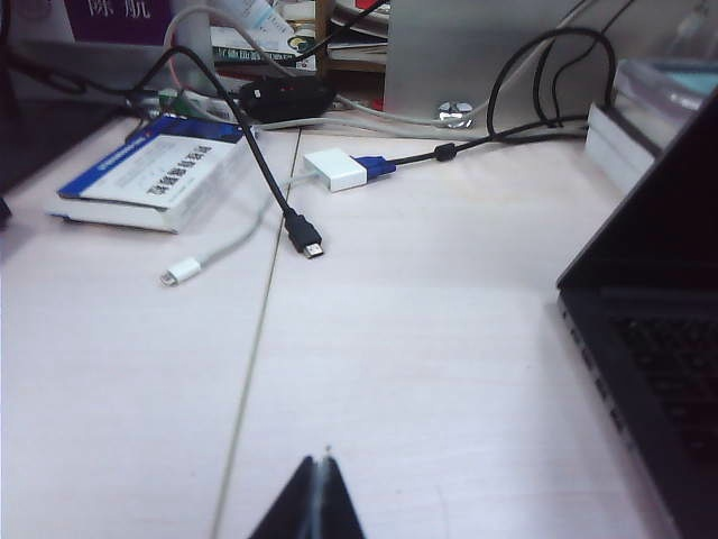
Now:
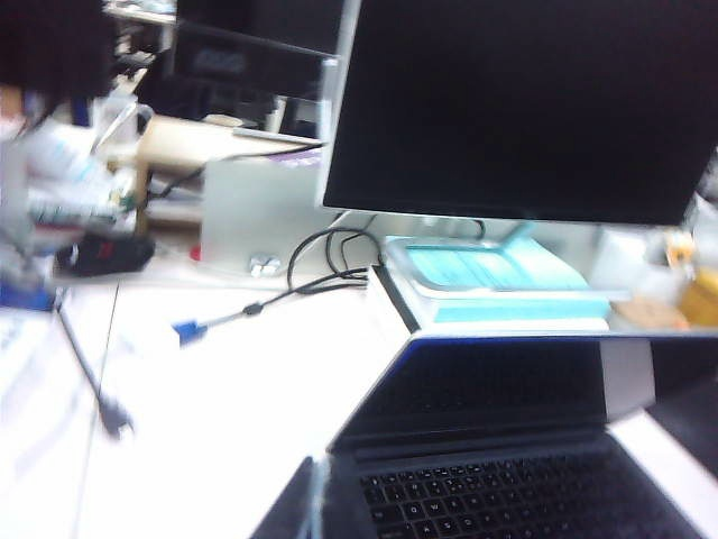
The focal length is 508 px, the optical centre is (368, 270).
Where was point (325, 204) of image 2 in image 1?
out of view
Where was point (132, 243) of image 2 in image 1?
[313, 83]
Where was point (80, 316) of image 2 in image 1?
[263, 150]
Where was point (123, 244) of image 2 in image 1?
[304, 82]
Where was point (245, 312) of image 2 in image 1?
[436, 156]
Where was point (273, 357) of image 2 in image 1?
[472, 198]
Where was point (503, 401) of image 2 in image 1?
out of view
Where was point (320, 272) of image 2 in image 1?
[522, 122]
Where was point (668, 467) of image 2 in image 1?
out of view
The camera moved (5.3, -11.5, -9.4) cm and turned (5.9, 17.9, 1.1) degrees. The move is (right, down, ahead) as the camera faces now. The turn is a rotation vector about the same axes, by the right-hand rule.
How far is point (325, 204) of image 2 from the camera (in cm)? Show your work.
Match in image 1: out of view, so can't triangulate
Estimated depth ≈ 52.5 cm
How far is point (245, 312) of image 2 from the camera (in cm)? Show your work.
Match in image 1: (436, 156)
Lens distortion: small
Corrected for the turn = (436, 156) rotated by (-5.9, -17.9, -1.1) degrees = (274, 210)
Shift in y = 210 − 312 = -102 px
Pixels from centre = 210 − 270 = -60 px
Depth = (focal length × move down − pixels from centre × move ahead) ÷ shift = (508 × (-11.5) − (-60) × (-9.4)) ÷ (-102) = (-5842 − 564) ÷ (-102) = -6406 ÷ (-102) = 62.8 cm
